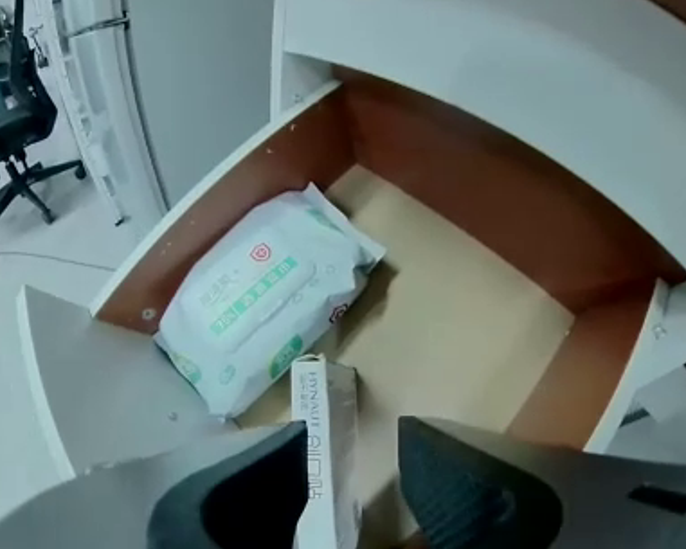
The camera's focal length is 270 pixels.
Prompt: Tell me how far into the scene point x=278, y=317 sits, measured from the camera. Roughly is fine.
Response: Approximately 20 centimeters.

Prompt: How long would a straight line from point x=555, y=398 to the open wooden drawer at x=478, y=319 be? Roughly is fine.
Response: They're about 9 centimeters apart.

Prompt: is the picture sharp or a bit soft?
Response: it's a bit soft, and the fine print is hard to read.

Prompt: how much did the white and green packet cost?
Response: i can't tell what it cost from the photo.

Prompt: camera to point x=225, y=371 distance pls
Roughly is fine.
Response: 19 centimeters or so.

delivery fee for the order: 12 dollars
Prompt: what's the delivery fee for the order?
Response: the delivery fee is 12 dollars.

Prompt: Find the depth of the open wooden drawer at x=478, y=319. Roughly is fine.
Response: Its depth is about 23 centimeters.

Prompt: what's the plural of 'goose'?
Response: the plural of 'goose' is 'geese'.

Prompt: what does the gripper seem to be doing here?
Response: picking up or placing a small box in a drawer

